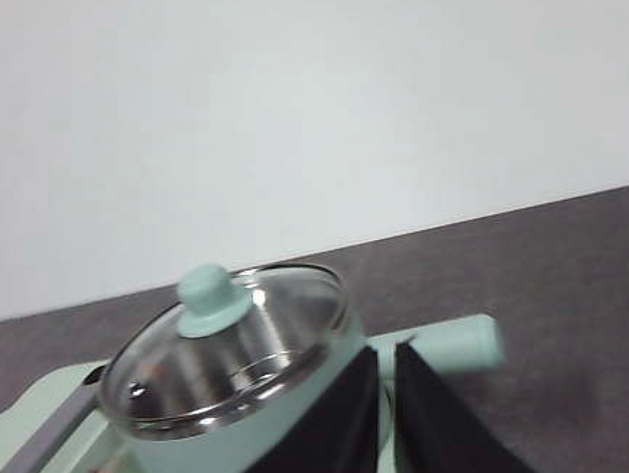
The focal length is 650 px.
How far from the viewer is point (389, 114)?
2.478ft

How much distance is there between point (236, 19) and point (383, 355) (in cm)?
50.0

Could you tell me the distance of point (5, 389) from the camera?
0.83 m

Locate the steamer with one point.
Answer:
[247, 459]

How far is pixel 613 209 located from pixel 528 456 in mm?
353

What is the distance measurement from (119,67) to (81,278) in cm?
33.2

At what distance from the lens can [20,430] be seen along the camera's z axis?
0.53 metres

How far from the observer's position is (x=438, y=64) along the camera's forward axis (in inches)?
28.04

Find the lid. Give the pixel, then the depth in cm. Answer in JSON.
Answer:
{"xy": [226, 344], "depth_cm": 39.7}

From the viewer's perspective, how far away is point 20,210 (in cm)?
94.9

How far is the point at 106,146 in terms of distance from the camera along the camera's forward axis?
0.87 m

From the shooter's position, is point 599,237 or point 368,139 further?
point 368,139

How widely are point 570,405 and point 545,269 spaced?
7.64 inches

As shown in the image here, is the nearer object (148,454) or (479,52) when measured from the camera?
(148,454)

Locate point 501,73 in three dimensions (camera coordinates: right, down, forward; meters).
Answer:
(0.205, -0.181, 0.697)

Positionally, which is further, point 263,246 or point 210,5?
point 263,246

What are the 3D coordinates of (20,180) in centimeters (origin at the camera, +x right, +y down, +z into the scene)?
(-39.1, -7.7, 92.3)

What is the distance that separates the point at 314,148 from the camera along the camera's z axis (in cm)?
79.9

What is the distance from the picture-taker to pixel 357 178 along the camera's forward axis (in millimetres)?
803
